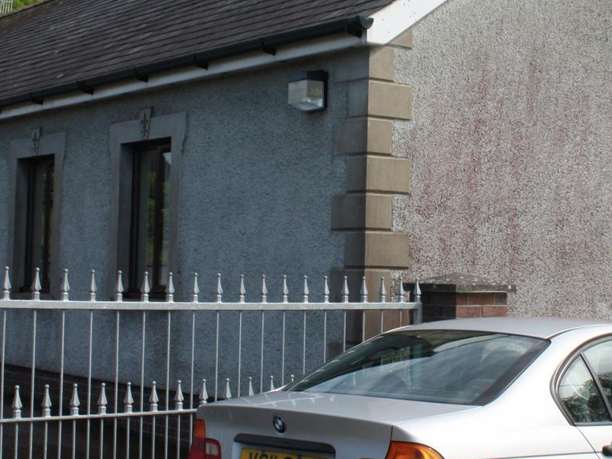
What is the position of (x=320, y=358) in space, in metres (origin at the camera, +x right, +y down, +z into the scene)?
(0.12, 0.98, 9.51)

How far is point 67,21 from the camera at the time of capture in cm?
1824

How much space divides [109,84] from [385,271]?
13.6 ft

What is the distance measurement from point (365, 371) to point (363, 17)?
11.8ft

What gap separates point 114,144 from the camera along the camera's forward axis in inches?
490

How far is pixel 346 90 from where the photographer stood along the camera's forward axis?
940cm

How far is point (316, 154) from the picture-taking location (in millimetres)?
9749

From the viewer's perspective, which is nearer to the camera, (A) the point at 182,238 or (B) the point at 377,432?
(B) the point at 377,432

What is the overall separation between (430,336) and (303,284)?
359cm

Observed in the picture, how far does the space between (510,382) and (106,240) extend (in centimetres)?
764

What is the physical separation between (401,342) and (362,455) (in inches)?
50.9

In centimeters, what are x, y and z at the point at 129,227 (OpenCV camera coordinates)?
(-173, -3, 1240)

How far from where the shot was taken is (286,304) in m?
7.89

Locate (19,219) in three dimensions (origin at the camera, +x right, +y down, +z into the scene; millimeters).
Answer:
(-3214, -130, 14331)

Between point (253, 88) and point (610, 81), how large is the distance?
321 centimetres

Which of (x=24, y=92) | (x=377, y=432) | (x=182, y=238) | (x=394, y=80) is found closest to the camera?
(x=377, y=432)

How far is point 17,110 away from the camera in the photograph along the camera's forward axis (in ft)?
45.4

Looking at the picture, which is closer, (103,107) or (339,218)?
(339,218)

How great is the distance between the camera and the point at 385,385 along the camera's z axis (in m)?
5.87

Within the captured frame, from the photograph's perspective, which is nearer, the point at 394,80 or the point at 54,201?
the point at 394,80

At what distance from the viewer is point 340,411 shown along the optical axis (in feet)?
17.6

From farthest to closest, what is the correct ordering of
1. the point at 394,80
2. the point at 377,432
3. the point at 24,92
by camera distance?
the point at 24,92 → the point at 394,80 → the point at 377,432

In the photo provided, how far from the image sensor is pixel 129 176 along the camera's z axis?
487 inches
